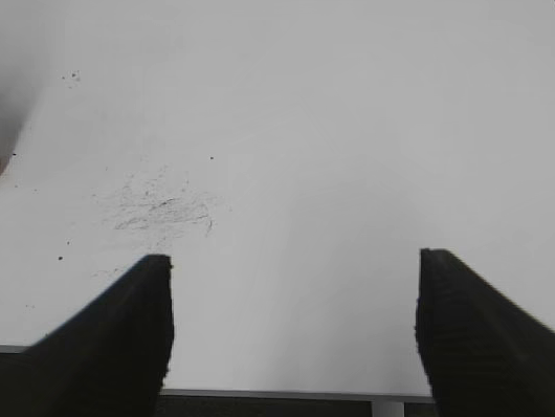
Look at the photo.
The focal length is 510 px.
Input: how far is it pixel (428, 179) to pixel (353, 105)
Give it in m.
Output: 0.104 meters
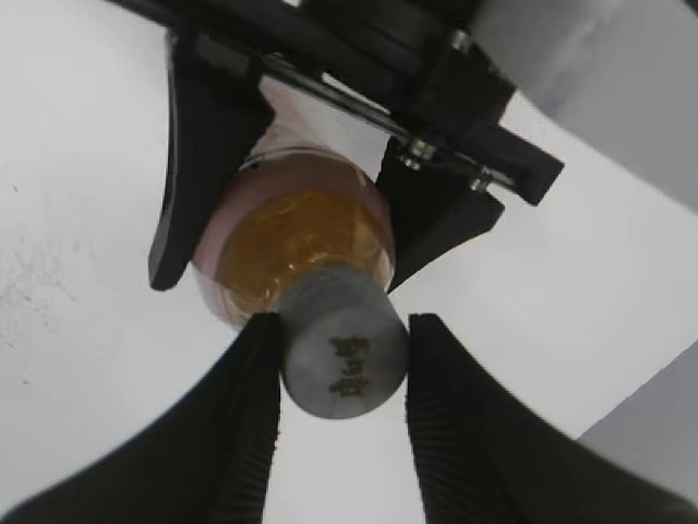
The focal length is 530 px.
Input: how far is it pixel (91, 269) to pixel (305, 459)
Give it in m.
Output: 0.209 meters
